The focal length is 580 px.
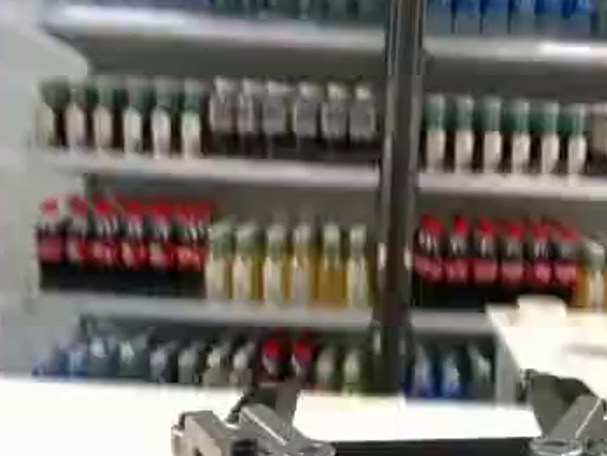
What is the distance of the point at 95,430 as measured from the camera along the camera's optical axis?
456 millimetres

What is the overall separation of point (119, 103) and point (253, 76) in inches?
12.17

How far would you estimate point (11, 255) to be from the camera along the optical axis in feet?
5.444

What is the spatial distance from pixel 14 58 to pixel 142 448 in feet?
5.146

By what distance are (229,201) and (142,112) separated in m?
0.277

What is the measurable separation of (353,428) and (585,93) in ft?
3.972

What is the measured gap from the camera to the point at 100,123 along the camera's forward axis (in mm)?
1390

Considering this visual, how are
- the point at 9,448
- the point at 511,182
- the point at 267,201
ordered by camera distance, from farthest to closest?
1. the point at 267,201
2. the point at 511,182
3. the point at 9,448

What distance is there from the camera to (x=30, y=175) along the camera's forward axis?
1580mm

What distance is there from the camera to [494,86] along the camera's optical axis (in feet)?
4.632

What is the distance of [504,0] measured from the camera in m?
1.294

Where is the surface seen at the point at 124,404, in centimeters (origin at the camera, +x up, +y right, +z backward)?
(-14.5, -14.4, -49.4)

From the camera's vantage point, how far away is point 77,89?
1.407 meters

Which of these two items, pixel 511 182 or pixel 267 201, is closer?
pixel 511 182

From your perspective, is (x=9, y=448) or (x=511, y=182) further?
(x=511, y=182)

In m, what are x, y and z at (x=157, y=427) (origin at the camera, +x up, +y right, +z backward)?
(-0.154, -0.111, -0.461)

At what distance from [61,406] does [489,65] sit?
115.8 centimetres

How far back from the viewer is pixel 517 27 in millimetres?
1301

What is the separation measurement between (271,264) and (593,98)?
2.861 feet

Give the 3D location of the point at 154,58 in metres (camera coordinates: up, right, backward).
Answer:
(0.400, -0.346, -1.487)

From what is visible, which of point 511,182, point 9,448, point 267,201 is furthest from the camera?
point 267,201

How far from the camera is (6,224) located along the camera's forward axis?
166.3 cm
